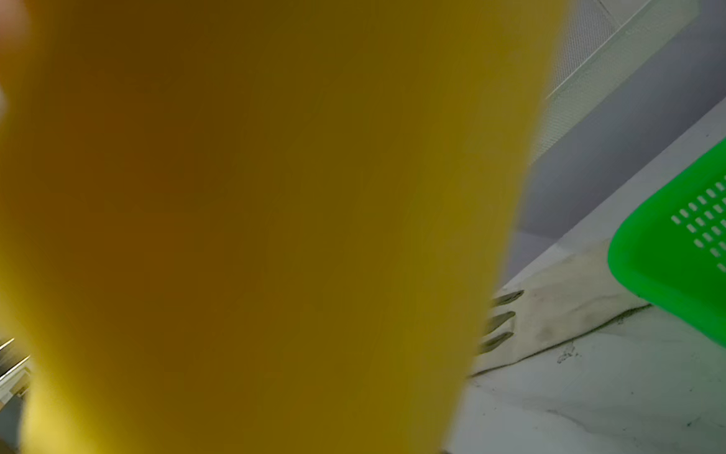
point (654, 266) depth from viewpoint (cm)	38.5
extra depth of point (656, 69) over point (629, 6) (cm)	9.0
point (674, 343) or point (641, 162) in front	point (674, 343)
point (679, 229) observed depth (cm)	39.9
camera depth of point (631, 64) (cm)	52.1
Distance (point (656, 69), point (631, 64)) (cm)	17.7
